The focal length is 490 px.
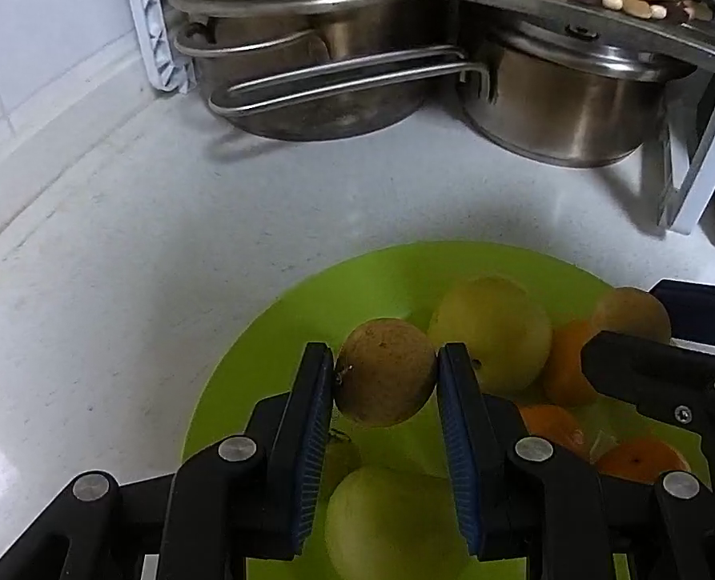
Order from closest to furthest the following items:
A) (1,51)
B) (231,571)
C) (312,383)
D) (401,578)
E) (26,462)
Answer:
(231,571), (312,383), (401,578), (26,462), (1,51)

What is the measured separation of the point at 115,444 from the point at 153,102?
11.34 inches

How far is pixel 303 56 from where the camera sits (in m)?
0.256

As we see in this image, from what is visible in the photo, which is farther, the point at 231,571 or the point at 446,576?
the point at 446,576

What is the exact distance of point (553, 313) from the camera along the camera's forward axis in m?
0.216

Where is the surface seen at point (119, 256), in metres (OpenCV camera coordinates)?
(-0.140, -0.017, 0.266)

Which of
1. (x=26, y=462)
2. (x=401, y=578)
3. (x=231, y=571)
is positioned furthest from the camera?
(x=26, y=462)

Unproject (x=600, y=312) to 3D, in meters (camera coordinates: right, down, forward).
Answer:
(0.073, 0.008, 0.135)

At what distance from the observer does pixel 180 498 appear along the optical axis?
6.9cm

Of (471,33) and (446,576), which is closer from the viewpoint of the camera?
(446,576)

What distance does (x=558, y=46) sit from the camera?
23.2 cm

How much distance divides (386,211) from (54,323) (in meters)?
0.202

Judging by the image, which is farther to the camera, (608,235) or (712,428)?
(608,235)

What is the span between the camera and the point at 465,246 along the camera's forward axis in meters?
0.234

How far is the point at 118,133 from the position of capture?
0.343 m

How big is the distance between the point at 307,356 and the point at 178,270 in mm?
171

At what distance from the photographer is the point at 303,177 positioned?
302mm

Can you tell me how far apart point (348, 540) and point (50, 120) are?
0.328 m

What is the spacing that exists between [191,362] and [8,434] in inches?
4.34

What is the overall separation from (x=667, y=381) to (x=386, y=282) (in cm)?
14.4

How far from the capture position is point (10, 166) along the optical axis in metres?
0.272

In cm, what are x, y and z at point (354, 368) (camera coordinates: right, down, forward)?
(-0.1, 1.8, 11.4)

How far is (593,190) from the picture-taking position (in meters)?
0.287
